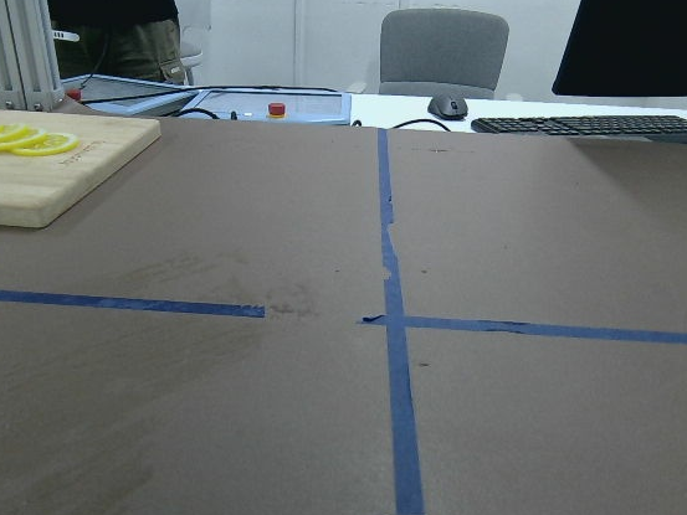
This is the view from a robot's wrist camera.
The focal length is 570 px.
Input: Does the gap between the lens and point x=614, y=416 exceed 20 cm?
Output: Yep.
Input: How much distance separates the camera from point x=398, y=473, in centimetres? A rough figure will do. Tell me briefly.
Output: From where the picture was taken, point x=398, y=473 is about 22 cm away.
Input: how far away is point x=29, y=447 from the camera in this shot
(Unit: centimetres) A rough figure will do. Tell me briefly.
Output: Along the camera's viewing axis, point x=29, y=447 is 22 cm out.
